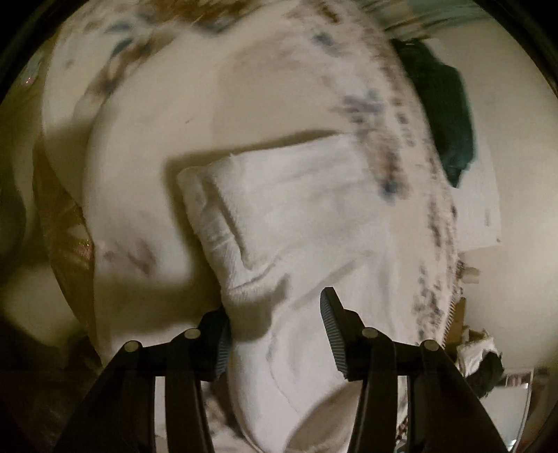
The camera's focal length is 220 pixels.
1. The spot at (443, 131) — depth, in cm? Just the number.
67.7
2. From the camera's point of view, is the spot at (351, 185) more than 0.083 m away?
yes
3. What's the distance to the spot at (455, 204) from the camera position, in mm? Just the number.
1191
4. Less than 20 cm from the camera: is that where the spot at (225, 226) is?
yes
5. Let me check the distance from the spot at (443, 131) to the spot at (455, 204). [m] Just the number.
0.798
